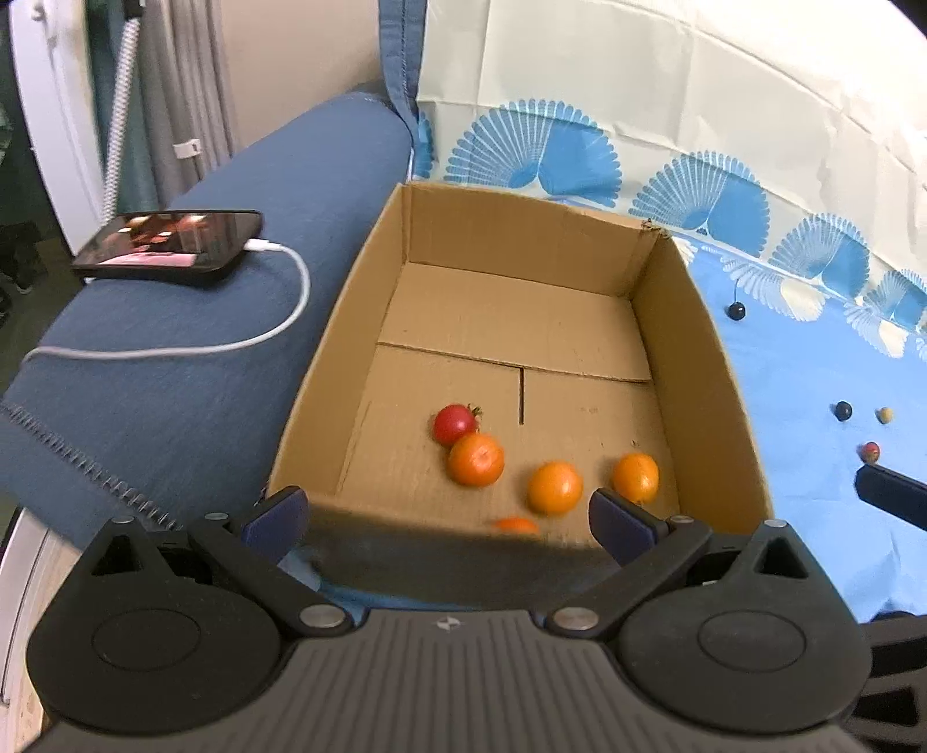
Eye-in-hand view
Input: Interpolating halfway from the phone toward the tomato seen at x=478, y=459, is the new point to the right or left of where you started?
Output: right
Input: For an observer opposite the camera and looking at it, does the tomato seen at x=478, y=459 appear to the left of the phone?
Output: yes
